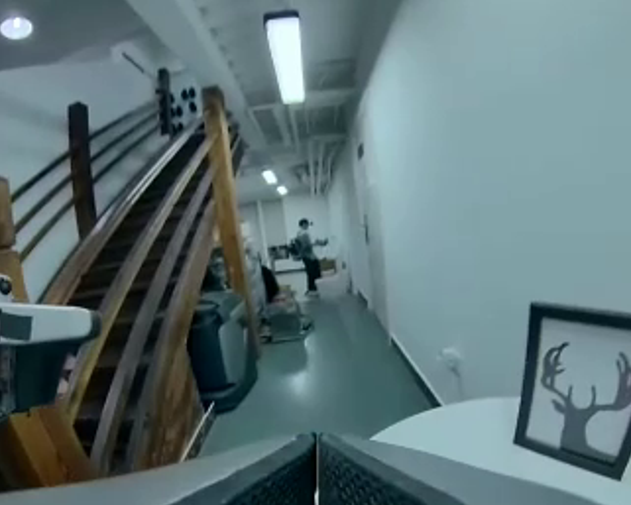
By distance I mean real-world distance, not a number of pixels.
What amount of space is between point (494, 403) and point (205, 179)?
215.0 cm

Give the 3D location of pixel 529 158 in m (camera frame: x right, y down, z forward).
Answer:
(0.544, -0.256, 0.659)

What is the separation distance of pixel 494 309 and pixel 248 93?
3062mm

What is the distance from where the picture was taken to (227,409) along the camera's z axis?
1.72m

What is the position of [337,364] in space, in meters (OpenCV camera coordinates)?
(0.172, 0.891, 2.248)

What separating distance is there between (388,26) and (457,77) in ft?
3.07

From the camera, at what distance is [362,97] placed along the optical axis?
8.182 feet

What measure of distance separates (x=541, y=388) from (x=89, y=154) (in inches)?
127.53

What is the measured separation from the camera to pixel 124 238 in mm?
1518

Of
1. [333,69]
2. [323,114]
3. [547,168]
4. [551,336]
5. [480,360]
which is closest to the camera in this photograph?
[551,336]

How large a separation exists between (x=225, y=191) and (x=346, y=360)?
1.71 m

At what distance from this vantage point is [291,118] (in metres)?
3.30

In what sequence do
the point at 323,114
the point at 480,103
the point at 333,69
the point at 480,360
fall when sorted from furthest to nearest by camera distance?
the point at 323,114 > the point at 333,69 > the point at 480,360 > the point at 480,103

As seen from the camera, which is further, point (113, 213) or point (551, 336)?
point (113, 213)

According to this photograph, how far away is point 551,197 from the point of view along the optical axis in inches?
23.51

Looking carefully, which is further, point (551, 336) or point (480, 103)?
point (480, 103)

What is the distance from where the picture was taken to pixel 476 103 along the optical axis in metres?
0.86

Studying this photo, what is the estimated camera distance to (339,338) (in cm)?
278.8

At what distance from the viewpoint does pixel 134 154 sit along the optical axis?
3.32 meters

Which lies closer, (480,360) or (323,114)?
(480,360)

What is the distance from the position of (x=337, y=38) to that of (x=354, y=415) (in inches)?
109.42

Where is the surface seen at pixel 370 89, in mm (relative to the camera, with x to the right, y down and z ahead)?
(424, -1295, 2218)

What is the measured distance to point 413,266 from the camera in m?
1.74
